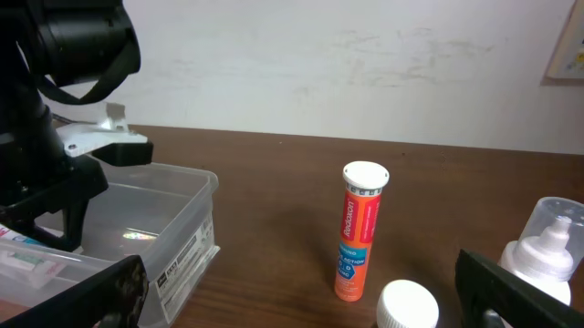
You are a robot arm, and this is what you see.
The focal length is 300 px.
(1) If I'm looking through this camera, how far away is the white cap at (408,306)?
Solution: The white cap at (408,306) sits about 150 mm away.
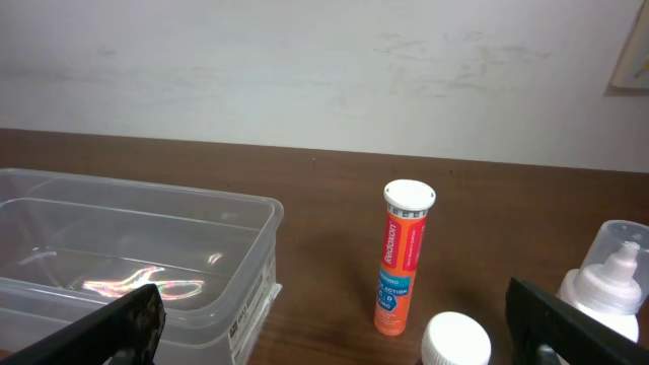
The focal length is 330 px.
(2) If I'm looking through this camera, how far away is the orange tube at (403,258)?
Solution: The orange tube at (403,258) sits about 237 mm away.
